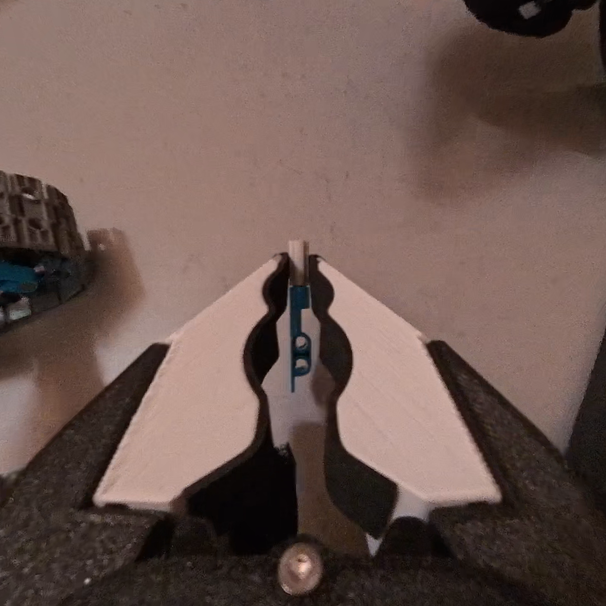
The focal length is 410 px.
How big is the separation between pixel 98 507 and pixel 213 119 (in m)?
0.211

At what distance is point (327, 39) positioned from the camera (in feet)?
0.794

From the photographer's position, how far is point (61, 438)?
0.073 metres

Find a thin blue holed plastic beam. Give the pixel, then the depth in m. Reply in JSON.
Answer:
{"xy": [299, 333], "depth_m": 0.147}

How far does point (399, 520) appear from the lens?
0.199ft

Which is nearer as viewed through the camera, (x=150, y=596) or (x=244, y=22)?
(x=150, y=596)

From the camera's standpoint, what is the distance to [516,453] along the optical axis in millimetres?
70

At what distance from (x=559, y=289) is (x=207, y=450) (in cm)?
16.3

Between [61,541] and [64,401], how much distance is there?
0.429 ft

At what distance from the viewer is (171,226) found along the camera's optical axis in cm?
20.1

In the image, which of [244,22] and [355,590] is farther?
[244,22]

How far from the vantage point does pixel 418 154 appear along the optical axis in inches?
8.07

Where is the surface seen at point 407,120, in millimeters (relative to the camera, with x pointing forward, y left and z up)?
(214, -54, 95)

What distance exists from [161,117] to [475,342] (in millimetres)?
200

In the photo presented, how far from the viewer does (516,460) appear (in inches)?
2.72

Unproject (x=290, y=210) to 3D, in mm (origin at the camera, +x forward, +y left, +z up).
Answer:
(199, 6, 45)

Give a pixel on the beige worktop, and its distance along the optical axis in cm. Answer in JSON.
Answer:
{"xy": [293, 107], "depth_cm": 22.5}

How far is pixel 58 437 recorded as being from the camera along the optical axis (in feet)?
0.240
